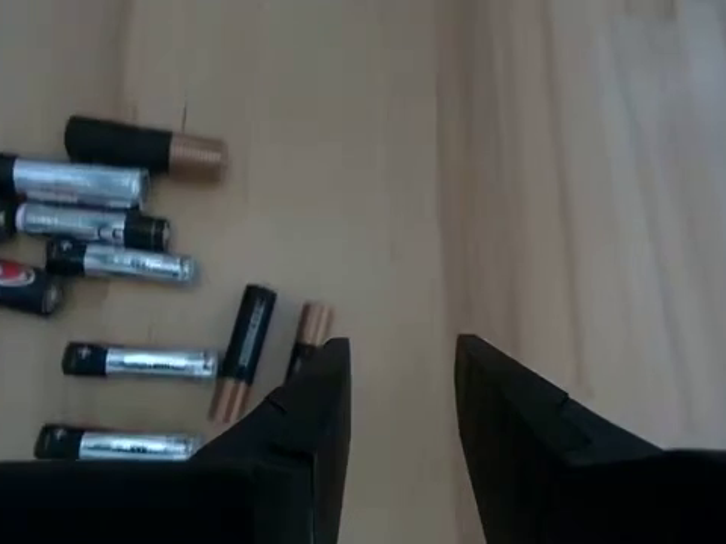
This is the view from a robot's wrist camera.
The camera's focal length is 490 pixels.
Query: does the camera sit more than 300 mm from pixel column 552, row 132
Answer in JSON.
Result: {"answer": false}
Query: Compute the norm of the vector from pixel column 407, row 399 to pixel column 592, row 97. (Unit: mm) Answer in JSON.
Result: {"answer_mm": 145}
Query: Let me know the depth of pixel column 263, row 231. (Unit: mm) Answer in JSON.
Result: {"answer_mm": 164}
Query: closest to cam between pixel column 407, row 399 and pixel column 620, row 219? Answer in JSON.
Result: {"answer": "pixel column 407, row 399"}
